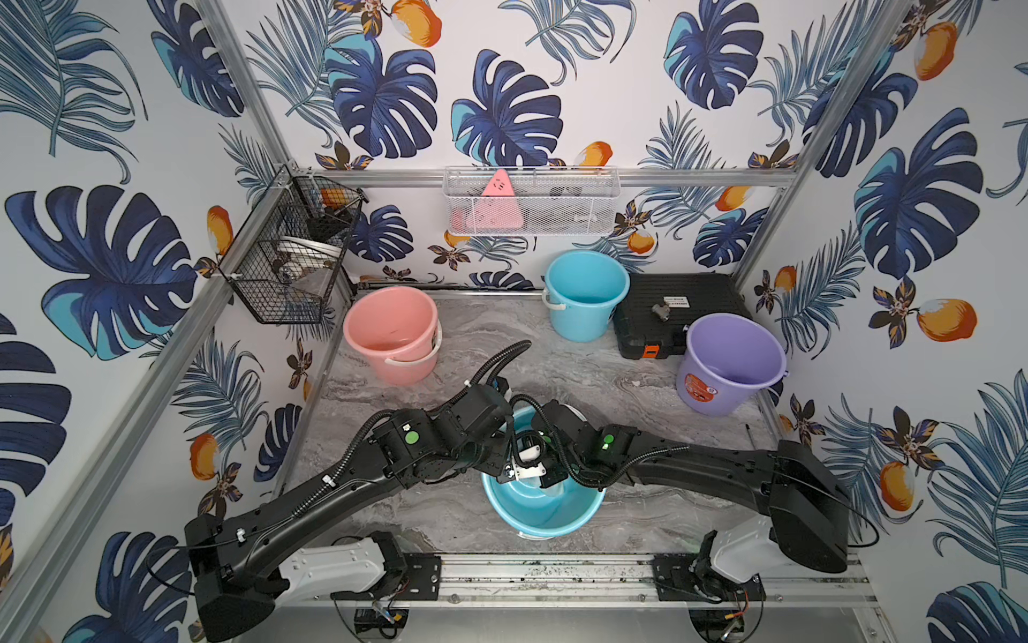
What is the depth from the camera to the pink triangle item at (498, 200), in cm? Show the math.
Edges: (498, 170), (498, 230)
Physical span ≈ 13.3 cm
Apparent span = 230 − 170 = 60 px
Focal length ≈ 400 px
Depth = focal length × physical span / apparent span = 400 × 13.3 / 60 = 88.7 cm
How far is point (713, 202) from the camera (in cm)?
102.1
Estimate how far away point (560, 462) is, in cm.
66.6
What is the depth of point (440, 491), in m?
0.87
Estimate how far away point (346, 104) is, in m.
0.84
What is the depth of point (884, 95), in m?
0.73
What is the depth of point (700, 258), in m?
1.17
